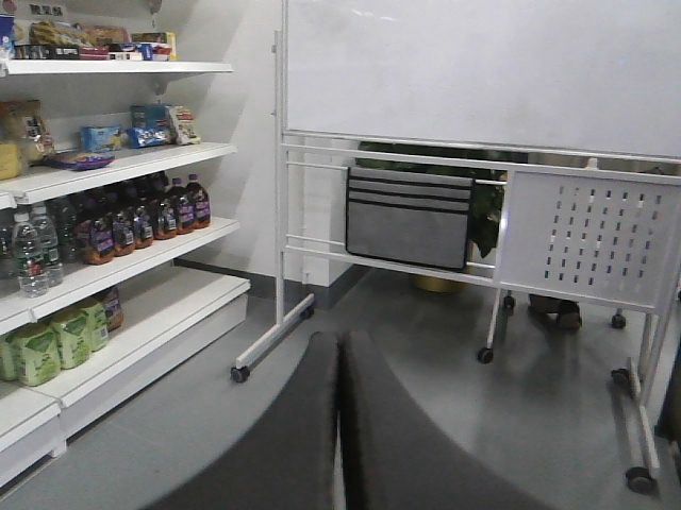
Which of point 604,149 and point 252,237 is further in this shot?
point 252,237

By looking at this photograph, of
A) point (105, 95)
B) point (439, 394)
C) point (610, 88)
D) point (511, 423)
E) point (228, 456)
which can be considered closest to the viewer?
point (228, 456)

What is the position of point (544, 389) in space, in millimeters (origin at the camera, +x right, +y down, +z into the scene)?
(676, 495, 1746)

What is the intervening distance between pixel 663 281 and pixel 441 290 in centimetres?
111.3

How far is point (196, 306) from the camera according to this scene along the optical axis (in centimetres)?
191.5

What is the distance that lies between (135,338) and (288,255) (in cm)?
75.6

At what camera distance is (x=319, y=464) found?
2.68 inches

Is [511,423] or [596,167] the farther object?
[511,423]

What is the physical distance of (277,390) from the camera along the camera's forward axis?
1.727 metres

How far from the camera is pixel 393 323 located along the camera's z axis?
2.168 m

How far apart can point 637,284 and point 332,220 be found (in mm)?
1106

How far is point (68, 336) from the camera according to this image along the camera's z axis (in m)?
1.489

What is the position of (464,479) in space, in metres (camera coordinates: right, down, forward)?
(0.015, 0.029, 0.065)

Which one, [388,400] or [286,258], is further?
[286,258]

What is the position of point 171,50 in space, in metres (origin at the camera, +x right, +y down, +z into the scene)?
(-0.540, -0.615, 1.721)

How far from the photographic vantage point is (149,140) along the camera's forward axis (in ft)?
6.228

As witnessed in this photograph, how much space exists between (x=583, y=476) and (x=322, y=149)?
3.820 ft

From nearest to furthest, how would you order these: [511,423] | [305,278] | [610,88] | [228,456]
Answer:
1. [228,456]
2. [610,88]
3. [511,423]
4. [305,278]

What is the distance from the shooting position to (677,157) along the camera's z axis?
4.310 ft

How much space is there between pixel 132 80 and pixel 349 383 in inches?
83.44

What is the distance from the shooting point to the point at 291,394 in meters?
0.088

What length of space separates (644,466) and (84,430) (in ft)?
5.036

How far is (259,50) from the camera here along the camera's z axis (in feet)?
6.707
